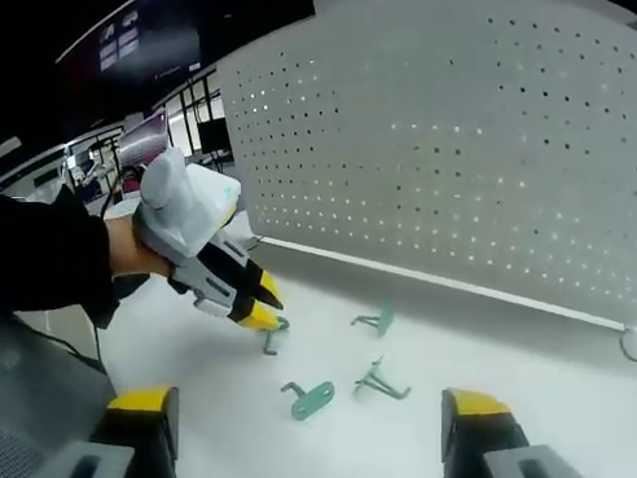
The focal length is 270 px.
Give me the range from the camera to the tall white perforated panel located at <458, 140>.
10.3 in.

Camera distance of the plate located at <310, 399>?
8.1 in.

Between the spot at pixel <379, 83> and the plate located at <310, 399>, what's the distance?
13.5 in.

Compared with the spot at pixel <379, 83>, is the spot at pixel <189, 121> farther from the camera? Write 1 for yes and 0 for no.
1

please estimate depth for the spot at pixel <350, 241>
16.5 in.

Find the distance between the spot at pixel <273, 266> and the camera.
18.0 in.

I need to know which is nearer the camera, the spot at pixel <281, 452> or the spot at pixel <528, 215>.
The spot at pixel <281, 452>.

Give the depth of the spot at pixel <313, 363> relative to the camera.
10.3 in.

